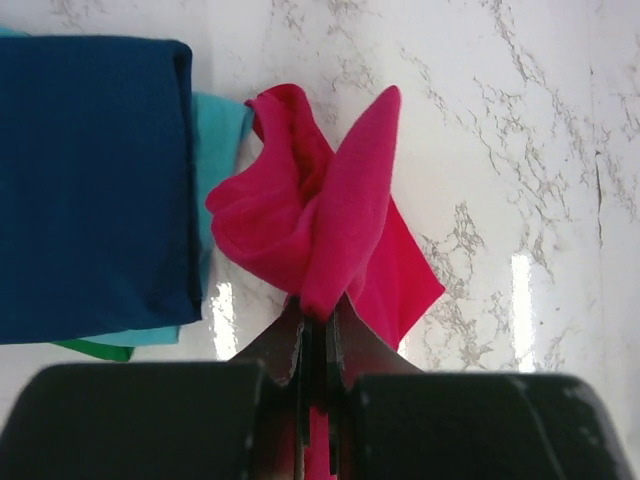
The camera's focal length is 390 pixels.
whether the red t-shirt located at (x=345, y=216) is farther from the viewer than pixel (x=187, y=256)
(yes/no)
No.
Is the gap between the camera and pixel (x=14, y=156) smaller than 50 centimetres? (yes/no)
Yes.
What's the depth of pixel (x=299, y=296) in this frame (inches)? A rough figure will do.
5 inches.
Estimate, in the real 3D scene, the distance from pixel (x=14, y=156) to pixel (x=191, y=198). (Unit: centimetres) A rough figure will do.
11 centimetres.
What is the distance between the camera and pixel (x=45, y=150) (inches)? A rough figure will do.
10 inches.
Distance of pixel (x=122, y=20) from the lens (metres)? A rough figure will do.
0.33 metres.
